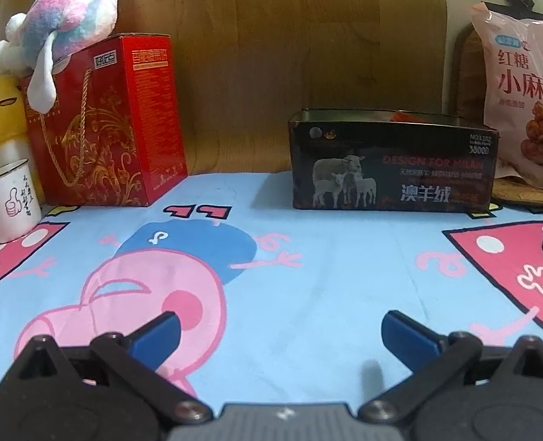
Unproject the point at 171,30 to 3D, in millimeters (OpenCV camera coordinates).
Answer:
(-144, -272, 386)

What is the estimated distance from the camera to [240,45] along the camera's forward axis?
38.8cm

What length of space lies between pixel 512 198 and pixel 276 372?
12.60 inches

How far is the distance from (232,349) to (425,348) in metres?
0.109

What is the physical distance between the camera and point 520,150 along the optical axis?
31.8cm

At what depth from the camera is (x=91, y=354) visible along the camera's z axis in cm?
7.9

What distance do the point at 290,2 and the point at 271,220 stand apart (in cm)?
28.8

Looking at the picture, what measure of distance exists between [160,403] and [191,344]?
121 millimetres

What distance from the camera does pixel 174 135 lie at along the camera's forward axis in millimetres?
407

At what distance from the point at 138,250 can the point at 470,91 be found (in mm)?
465

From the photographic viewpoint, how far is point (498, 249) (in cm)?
22.2

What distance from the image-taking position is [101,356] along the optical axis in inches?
2.95

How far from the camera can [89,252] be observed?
0.905 feet

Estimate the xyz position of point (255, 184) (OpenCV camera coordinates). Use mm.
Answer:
(-20, -43, 388)

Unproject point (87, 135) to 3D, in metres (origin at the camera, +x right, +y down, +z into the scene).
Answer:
(-0.227, -0.108, 0.341)

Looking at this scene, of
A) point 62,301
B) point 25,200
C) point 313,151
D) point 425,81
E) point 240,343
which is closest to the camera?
point 240,343

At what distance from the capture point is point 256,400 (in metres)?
0.138

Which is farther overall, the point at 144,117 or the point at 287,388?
the point at 144,117

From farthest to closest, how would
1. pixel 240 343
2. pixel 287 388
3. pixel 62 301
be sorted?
pixel 62 301 > pixel 240 343 > pixel 287 388

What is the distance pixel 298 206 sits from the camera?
0.319 m

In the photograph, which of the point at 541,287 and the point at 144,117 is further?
the point at 144,117

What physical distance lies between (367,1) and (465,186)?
26.5 centimetres
